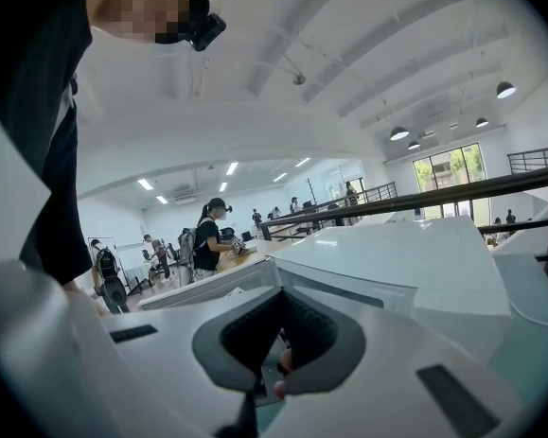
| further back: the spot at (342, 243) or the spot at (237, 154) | spot at (237, 154) |
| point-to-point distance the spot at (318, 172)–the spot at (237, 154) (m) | 3.33 |
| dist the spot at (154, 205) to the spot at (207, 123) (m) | 3.64 |
